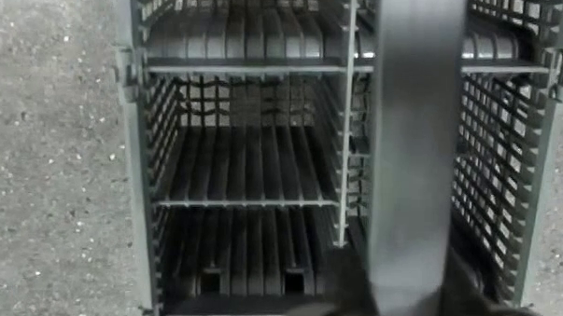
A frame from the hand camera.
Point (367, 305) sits 13.5 centimetres from the camera.
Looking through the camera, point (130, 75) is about 19.6 centimetres away.
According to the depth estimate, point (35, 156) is 41.4 centimetres from the camera.
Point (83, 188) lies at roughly 42.0 centimetres from the camera.
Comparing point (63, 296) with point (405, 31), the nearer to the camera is point (405, 31).
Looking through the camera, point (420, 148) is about 14.1 centimetres away.
